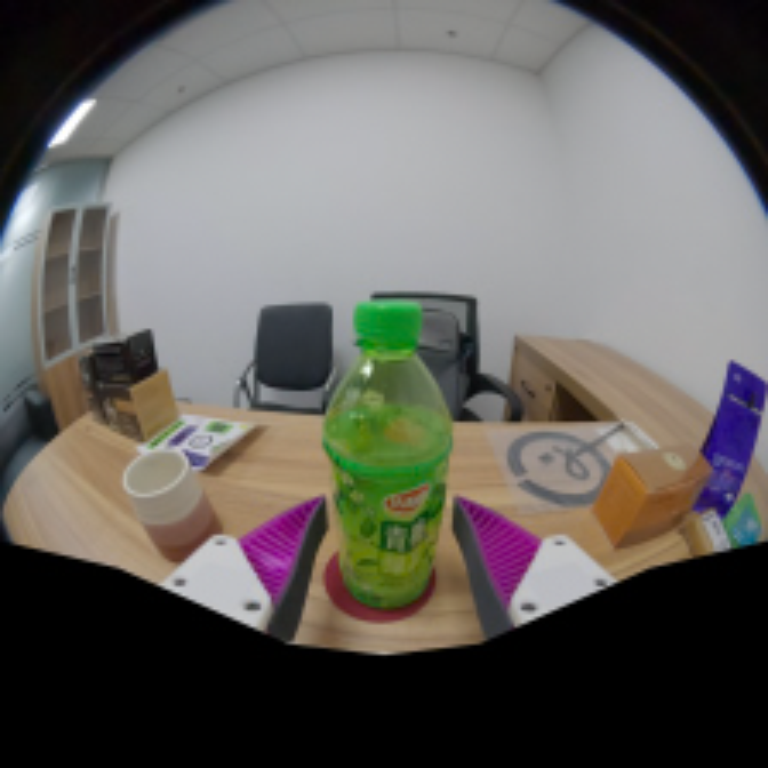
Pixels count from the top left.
Input: Suppose the white cup got nudged directly toward the green bottle located at x=389, y=464. Would it move to the left or right in the image?
Output: right
Input: Is the pixel column number of the white cup higher than that of the image's centre column?
Output: no
